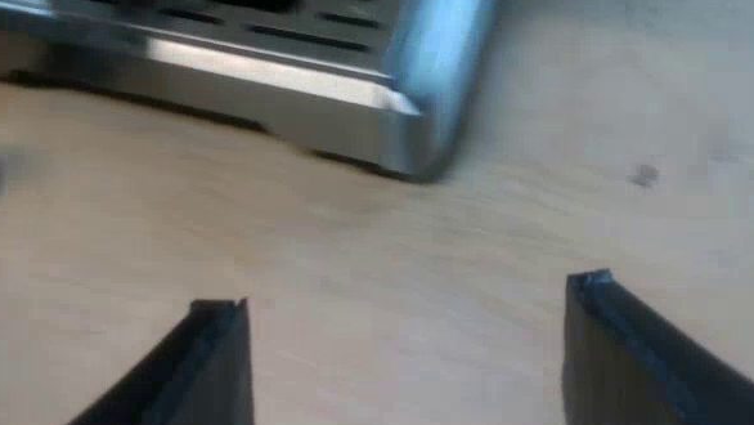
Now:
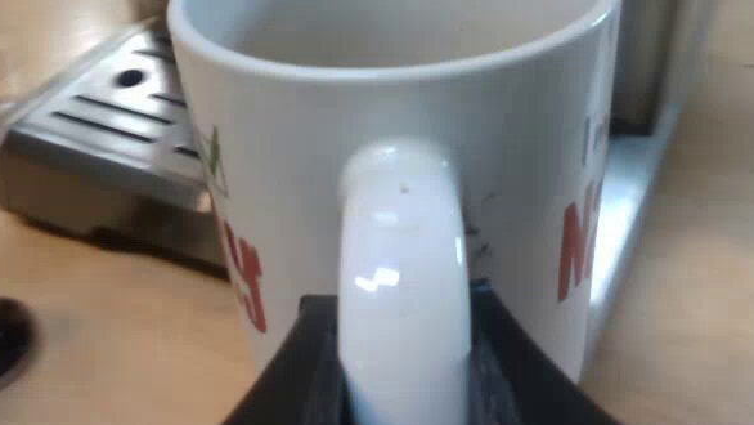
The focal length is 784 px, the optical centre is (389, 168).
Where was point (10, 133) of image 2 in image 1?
out of view
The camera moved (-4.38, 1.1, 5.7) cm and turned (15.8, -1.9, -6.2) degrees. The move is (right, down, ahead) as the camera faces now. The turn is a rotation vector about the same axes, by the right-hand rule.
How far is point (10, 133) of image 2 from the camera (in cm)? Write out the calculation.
In image 1: out of view, so can't triangulate
Estimated depth ≈ 39.6 cm
